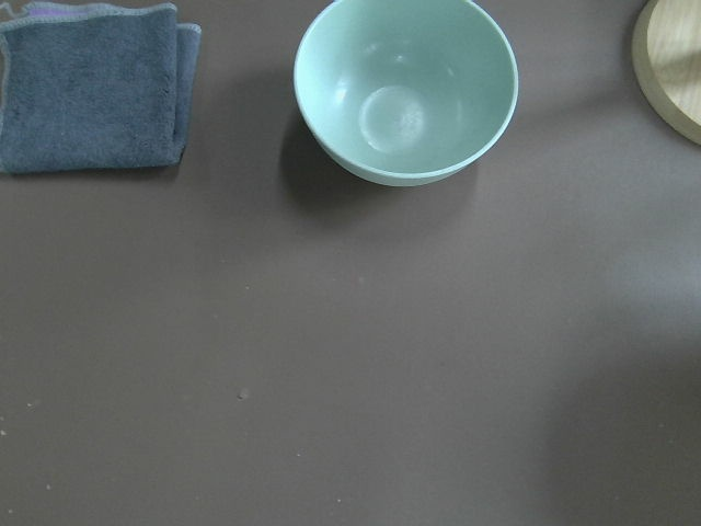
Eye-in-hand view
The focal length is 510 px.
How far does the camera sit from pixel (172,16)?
Around 362 mm
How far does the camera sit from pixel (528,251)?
Around 336 mm
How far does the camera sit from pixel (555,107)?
Around 362 mm
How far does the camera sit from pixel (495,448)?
Around 306 mm
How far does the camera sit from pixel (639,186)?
Around 348 mm
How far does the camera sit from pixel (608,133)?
Around 358 mm
